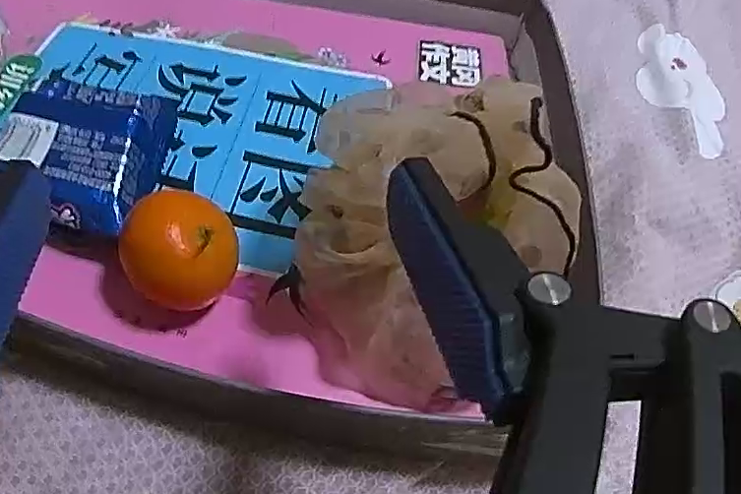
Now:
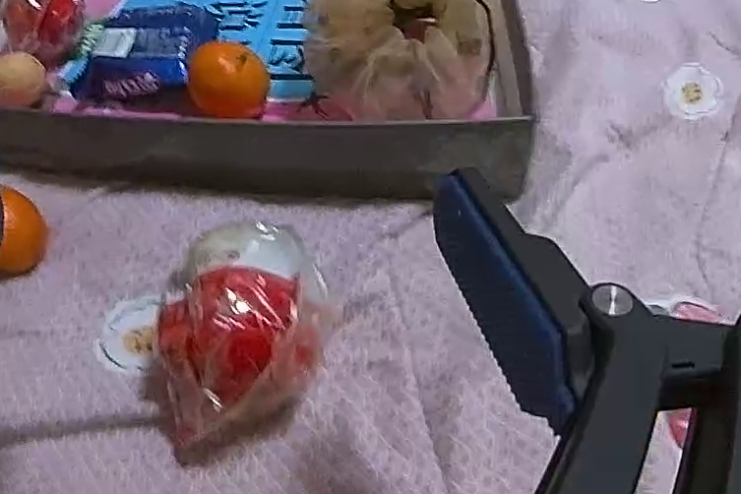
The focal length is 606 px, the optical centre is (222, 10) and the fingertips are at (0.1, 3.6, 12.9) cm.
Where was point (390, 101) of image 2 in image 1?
[406, 342]
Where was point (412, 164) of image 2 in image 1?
[417, 441]
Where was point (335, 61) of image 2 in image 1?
[340, 273]
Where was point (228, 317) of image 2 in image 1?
out of view
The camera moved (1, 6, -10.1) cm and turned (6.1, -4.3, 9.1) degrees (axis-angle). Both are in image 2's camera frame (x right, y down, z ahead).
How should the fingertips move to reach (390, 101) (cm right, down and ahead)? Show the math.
Same point in image 1: (406, 342)
Lens distortion: too large to triangulate
Depth by eye: about 22.3 cm
Right of the camera: about 6.4 cm
Down from the camera: about 3.5 cm
From the fingertips = (right, down, depth) - fingertips = (6.4, 3.5, 22.3) - (0.1, 3.6, 12.9) = (6.3, -0.1, 9.4) cm
Between the fingers? no
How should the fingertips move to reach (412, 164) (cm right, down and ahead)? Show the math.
Same point in image 1: (417, 441)
Lens distortion: too large to triangulate
Depth by eye: about 20.8 cm
Right of the camera: about 6.9 cm
Down from the camera: about 5.6 cm
From the fingertips = (right, down, depth) - fingertips = (6.9, 5.6, 20.8) - (0.1, 3.6, 12.9) = (6.8, 2.0, 7.9) cm
Between the fingers? no
